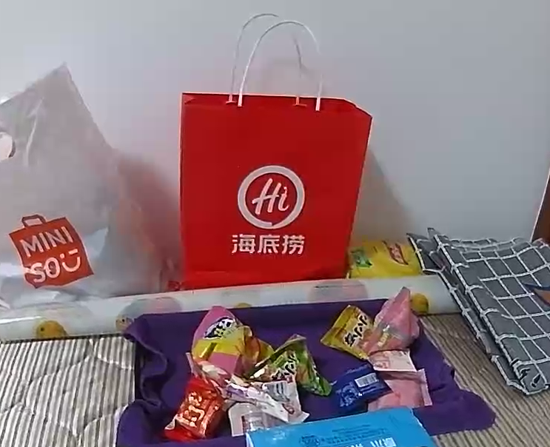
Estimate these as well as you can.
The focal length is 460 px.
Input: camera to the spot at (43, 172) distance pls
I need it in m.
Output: about 0.452 meters
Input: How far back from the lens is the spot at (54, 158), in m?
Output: about 0.452 meters
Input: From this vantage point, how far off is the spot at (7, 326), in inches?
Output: about 19.6 inches
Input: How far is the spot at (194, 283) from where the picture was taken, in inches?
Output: about 24.1 inches
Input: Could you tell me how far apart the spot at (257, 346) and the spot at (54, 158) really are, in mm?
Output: about 306 millimeters
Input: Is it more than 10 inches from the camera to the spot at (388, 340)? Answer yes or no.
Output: yes
